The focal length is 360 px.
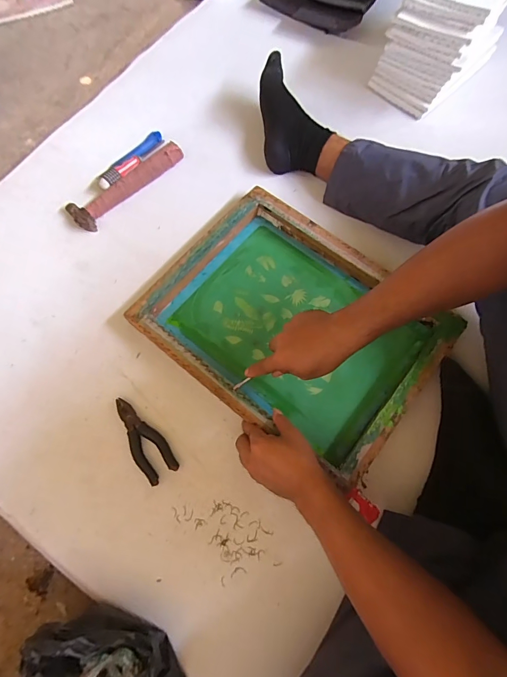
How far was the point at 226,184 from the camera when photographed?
0.746 m

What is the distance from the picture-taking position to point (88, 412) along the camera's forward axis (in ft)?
1.900

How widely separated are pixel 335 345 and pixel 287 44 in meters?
0.806

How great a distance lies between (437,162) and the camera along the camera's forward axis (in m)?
0.568

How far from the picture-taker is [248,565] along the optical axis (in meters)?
0.505

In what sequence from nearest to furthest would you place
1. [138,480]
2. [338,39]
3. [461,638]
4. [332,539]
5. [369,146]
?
[461,638]
[332,539]
[138,480]
[369,146]
[338,39]

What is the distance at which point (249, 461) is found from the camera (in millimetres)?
489

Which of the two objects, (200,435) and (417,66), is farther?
(417,66)

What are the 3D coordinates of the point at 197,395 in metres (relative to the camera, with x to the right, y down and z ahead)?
(-0.093, 0.094, 0.596)

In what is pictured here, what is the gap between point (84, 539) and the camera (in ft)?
1.705

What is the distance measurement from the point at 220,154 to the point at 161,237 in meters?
0.238

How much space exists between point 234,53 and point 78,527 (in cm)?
105.1

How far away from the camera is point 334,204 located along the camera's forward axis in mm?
689

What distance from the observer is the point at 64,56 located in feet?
2.972

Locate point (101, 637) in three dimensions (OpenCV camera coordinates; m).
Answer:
(-0.178, 0.349, 0.421)

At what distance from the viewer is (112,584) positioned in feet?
1.641

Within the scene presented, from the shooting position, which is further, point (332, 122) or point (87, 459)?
point (332, 122)

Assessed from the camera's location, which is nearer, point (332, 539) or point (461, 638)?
point (461, 638)

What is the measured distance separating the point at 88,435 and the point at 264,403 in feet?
0.927

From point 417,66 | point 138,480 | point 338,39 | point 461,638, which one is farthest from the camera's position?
point 338,39

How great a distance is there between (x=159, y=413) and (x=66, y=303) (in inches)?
10.63

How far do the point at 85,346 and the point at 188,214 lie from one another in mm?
324

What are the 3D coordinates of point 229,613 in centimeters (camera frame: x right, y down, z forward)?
(-3.2, 36.8, 48.3)
